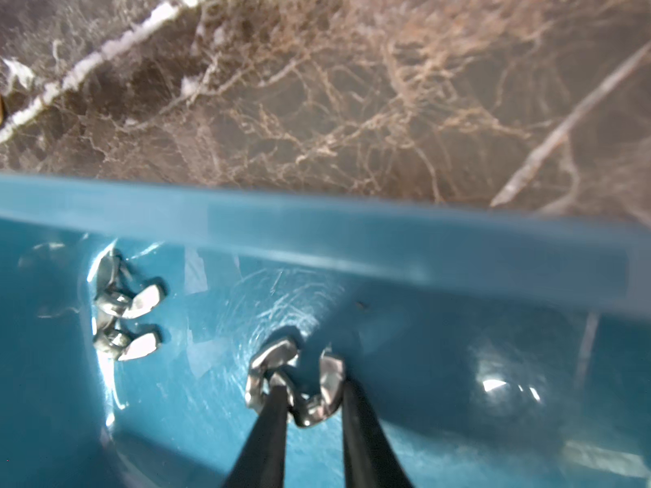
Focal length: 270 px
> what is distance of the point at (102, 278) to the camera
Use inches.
4.5
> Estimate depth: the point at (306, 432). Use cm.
10.6
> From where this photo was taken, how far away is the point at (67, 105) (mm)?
114
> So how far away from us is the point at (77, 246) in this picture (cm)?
11.4
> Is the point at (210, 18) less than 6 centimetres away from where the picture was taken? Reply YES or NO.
NO.
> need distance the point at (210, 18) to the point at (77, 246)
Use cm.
10.4
